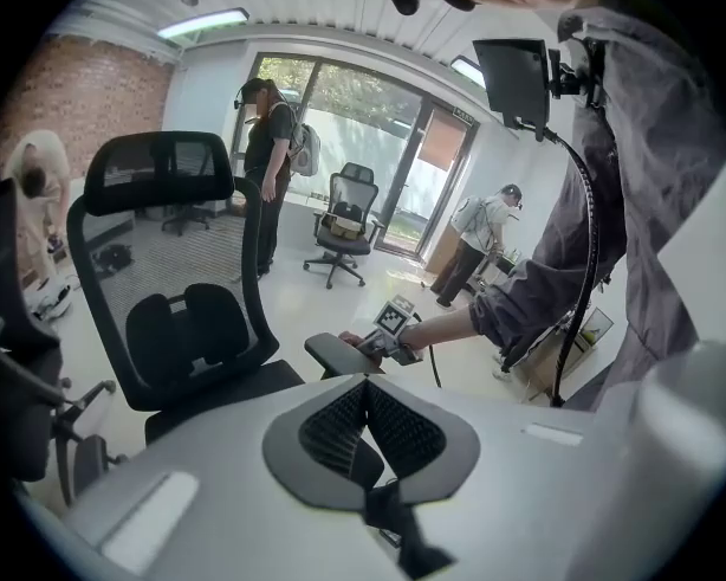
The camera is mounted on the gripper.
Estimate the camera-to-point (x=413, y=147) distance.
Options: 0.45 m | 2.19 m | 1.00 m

2.19 m

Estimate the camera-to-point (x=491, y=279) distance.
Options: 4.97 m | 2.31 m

2.31 m

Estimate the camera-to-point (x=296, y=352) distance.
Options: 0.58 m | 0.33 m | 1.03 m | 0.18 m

1.03 m

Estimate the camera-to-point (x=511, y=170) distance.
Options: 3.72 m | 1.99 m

1.99 m

